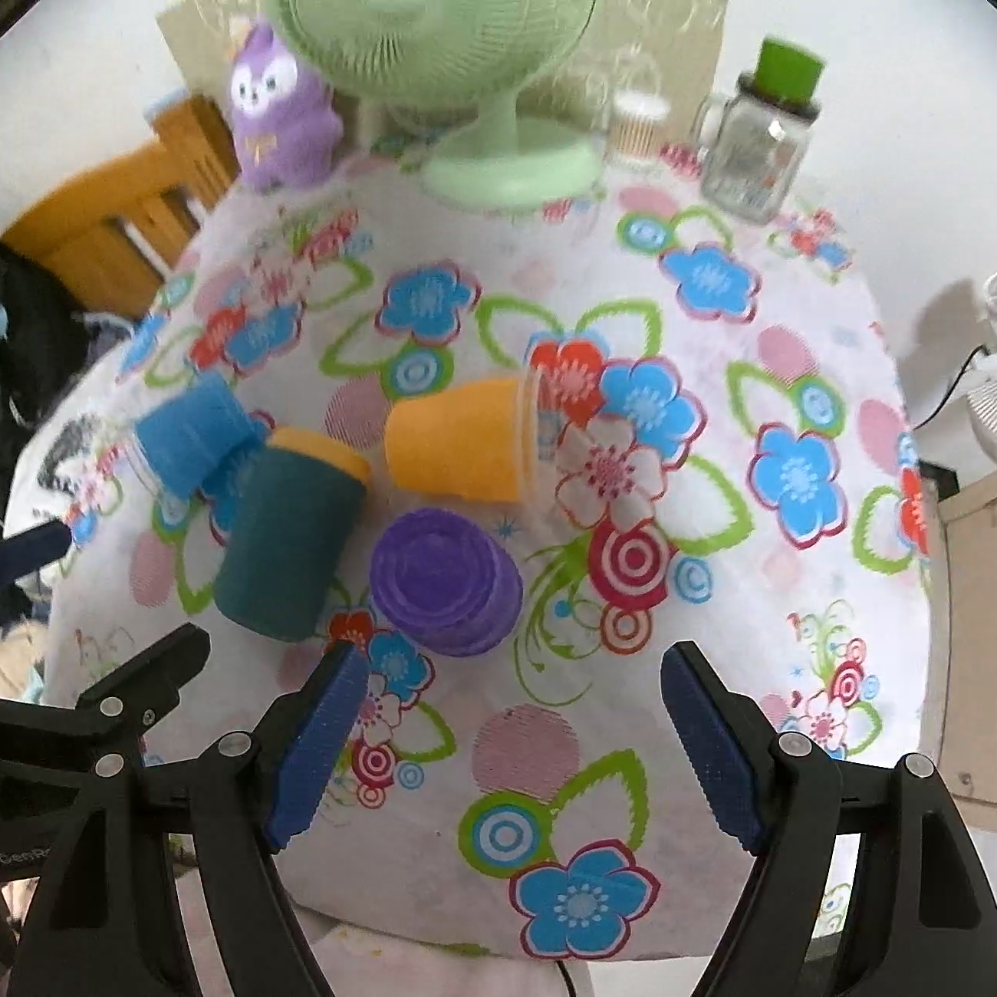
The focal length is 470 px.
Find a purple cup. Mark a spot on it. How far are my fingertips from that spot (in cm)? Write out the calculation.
Where the fingertips would meet: pixel (517, 654), depth ≈ 12.9 cm
Purple cup: pixel (442, 580), depth ≈ 18.6 cm
Ahead = object depth − fingertip depth = 18.6 − 12.9 = 5.7 cm
Right of the fingertips ≈ -3.0 cm
Down from the fingertips ≈ -1.4 cm
Total distance = √(ahead² + right² + down²) = √(5.7² + (-3.0)² + (-1.4)²) = 6.6 cm
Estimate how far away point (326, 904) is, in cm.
21.2
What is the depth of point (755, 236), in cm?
33.4
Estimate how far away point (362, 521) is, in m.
0.28
